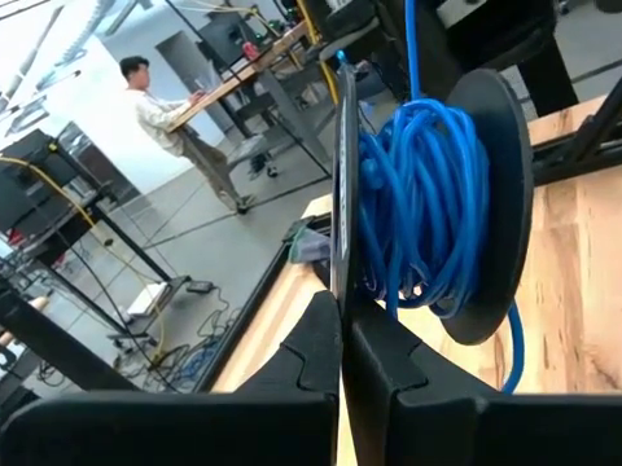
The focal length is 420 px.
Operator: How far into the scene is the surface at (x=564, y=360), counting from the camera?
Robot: Approx. 36.6 centimetres
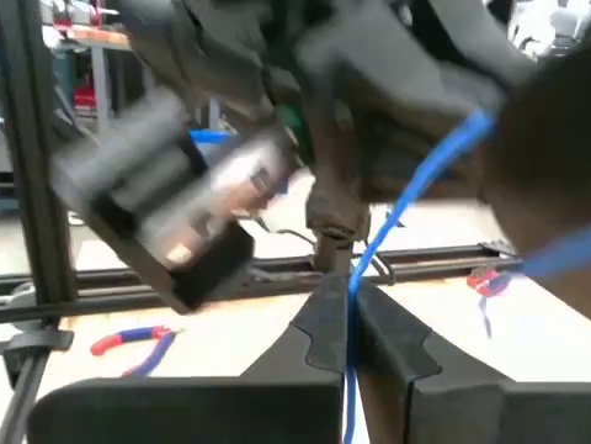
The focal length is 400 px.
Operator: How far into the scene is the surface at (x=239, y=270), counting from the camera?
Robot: Approx. 12.6 centimetres
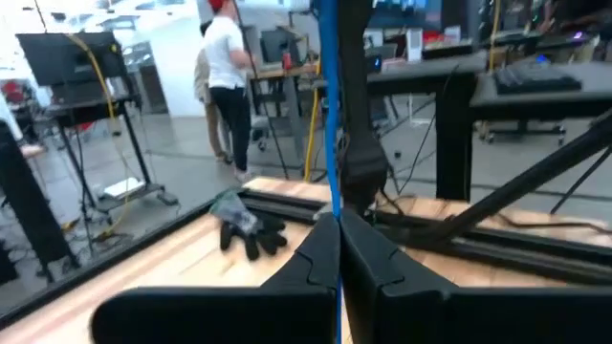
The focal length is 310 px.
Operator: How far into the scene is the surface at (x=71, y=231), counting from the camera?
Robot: Approx. 247.2 centimetres
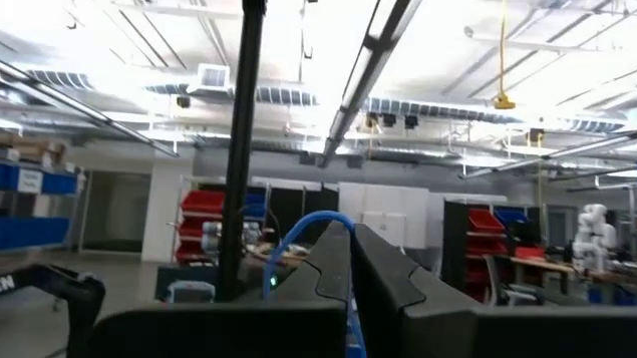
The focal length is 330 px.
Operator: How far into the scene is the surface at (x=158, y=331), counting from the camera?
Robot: Approx. 3.5 centimetres
